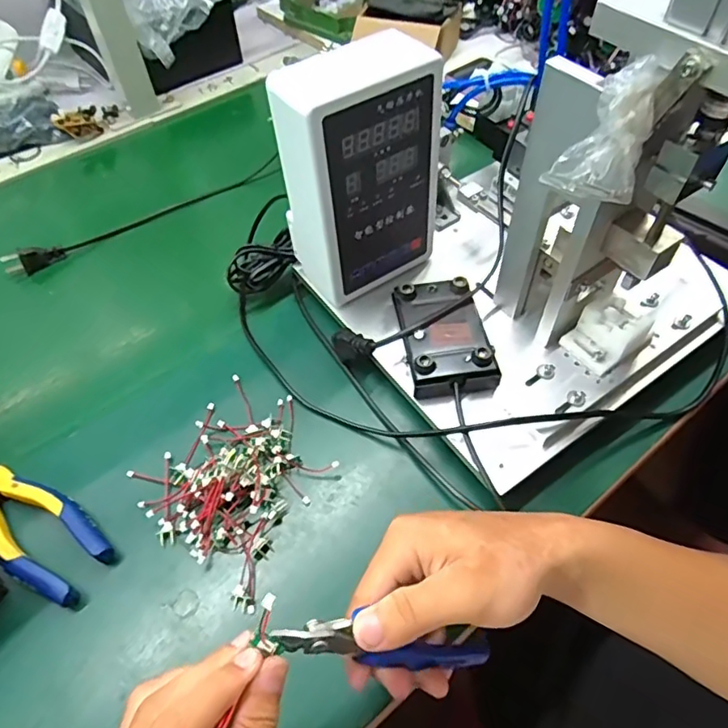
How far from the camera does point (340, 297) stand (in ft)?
1.512

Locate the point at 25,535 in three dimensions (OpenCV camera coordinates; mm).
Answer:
(-238, 121, 377)

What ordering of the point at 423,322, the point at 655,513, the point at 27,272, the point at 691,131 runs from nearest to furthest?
the point at 691,131
the point at 423,322
the point at 27,272
the point at 655,513

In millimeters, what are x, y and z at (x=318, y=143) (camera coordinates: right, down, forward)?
(-29, -142, 345)

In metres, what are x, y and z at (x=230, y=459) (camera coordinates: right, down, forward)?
(-0.097, 0.069, 0.387)

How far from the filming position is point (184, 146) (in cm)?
83.4

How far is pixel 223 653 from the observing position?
0.765 feet

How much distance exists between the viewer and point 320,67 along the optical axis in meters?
0.356

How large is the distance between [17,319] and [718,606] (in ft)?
3.064

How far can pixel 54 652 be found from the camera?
343 mm

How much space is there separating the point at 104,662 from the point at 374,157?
37.7 cm

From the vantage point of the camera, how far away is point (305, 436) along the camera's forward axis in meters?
0.419

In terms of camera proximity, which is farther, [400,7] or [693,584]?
[400,7]

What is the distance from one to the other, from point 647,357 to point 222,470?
33.3 cm

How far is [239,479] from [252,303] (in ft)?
0.642

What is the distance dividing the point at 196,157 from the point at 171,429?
0.582 metres

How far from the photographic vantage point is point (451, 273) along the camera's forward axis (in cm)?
52.6

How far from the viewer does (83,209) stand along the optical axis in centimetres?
83.4

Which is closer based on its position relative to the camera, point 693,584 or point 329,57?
point 693,584

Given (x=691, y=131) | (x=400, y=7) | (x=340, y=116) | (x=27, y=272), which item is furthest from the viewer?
(x=400, y=7)

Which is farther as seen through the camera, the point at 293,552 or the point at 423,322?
the point at 423,322

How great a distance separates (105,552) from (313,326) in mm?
238

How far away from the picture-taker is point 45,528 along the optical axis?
0.381m
